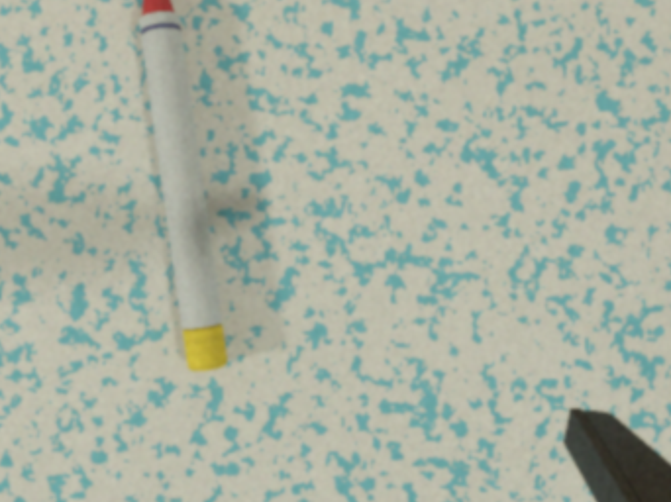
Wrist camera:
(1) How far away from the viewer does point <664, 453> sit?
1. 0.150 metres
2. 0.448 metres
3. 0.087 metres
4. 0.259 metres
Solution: 4
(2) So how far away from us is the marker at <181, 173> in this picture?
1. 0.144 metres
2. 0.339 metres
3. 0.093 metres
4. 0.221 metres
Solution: 4
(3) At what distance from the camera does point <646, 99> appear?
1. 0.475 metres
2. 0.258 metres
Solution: 2
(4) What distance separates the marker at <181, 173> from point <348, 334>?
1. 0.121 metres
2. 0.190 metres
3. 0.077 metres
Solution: 3
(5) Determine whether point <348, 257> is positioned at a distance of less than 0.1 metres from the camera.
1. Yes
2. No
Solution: 2
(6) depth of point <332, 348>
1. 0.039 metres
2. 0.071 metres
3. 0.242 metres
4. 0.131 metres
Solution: 3
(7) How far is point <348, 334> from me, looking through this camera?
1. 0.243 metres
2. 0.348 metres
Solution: 1
